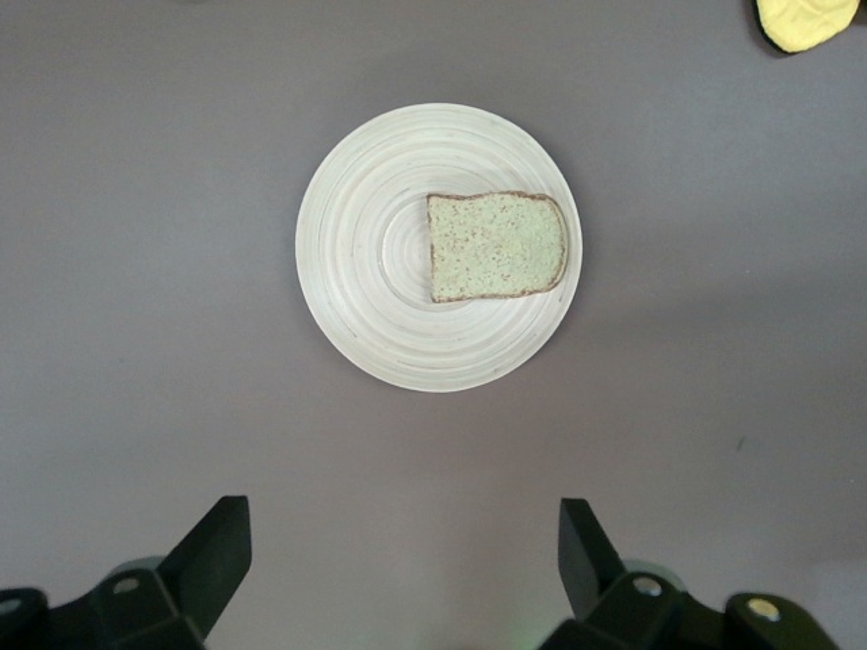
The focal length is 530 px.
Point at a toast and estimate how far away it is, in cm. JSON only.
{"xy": [496, 248], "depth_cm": 54.8}
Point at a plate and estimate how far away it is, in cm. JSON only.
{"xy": [359, 271], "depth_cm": 58.7}
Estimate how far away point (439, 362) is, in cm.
59.3
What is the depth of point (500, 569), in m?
0.668
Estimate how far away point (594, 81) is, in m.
0.550
